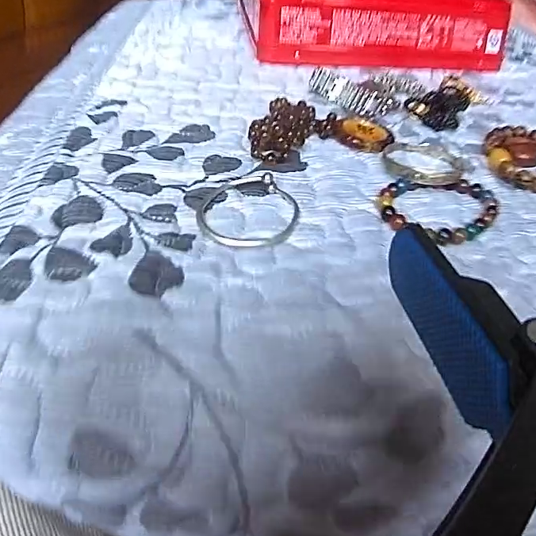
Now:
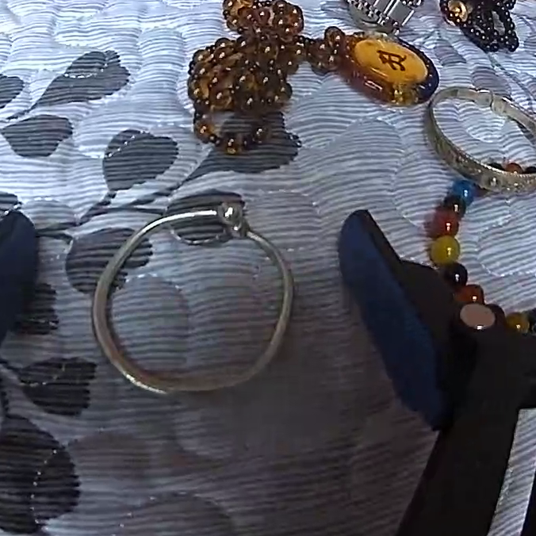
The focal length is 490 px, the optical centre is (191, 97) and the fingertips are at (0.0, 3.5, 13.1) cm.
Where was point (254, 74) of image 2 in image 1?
[283, 131]
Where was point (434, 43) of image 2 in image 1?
[399, 126]
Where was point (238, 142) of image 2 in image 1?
[274, 159]
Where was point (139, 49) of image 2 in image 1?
[221, 124]
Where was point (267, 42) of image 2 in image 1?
[293, 120]
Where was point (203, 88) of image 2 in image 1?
[254, 136]
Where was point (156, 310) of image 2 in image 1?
[229, 216]
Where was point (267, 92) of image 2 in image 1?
[290, 139]
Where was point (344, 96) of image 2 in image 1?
[336, 147]
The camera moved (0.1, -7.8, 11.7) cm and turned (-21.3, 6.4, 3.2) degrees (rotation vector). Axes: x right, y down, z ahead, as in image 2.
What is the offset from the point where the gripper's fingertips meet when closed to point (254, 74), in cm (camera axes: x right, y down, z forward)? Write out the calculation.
Same point in image 1: (283, 131)
Lens distortion: small
Corrected for the turn = (283, 131) rotated by (21.3, -6.4, -3.2) degrees = (226, -59)
Disparity in y = -59 - 74 = -133 px
Pixels from centre = -59 - 97 = -156 px
Depth = (focal length * move down - pixels from centre * move ahead) / disparity = (490 * (-7.8) - (-156) * 11.7) / (-133) = (-3822 - (-1825.2)) / (-133) = -1996.8 / (-133) = 15.0 cm
Right of the camera = (x - centre x) * depth / focal length = (254 - 191) * 15.0 / 490 = 1.9 cm
Down from the camera = (y - centre y) * depth / focal length = (74 - 97) * 15.0 / 490 = -0.7 cm
From the fingertips = (right, down, depth) - fingertips = (1.9, -0.7, 15.0) - (0.0, 3.5, 13.1) = (1.9, -4.2, 1.9) cm
Is that point where the fingertips would close? no
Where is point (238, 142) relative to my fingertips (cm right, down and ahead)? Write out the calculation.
Same point in image 1: (274, 159)
Lens distortion: small
Corrected for the turn = (274, 159) rotated by (21.3, -6.4, -3.2) degrees = (217, -29)
Disparity in y = -29 - 142 = -171 px
Pixels from centre = -29 - 97 = -126 px
Depth = (focal length * move down - pixels from centre * move ahead) / disparity = (490 * (-7.8) - (-126) * 11.7) / (-171) = (-3822 - (-1474.2)) / (-171) = -2347.8 / (-171) = 13.7 cm
Right of the camera = (x - centre x) * depth / focal length = (238 - 191) * 13.7 / 490 = 1.3 cm
Down from the camera = (y - centre y) * depth / focal length = (142 - 97) * 13.7 / 490 = 1.3 cm
From the fingertips = (right, down, depth) - fingertips = (1.3, 1.3, 13.7) - (0.0, 3.5, 13.1) = (1.3, -2.2, 0.6) cm
Is that point where the fingertips would close? no
